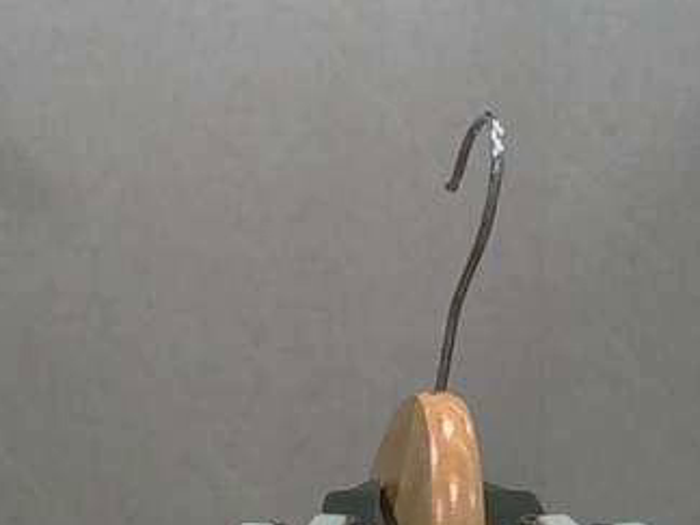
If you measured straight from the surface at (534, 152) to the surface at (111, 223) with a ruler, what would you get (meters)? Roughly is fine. 0.77 m
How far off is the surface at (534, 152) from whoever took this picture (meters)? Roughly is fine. 1.56 m
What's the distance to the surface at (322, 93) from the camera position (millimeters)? 1555 mm
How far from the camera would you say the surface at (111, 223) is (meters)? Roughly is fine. 1.48 m
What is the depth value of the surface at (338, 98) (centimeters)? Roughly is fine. 155 cm
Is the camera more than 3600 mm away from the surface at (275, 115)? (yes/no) No
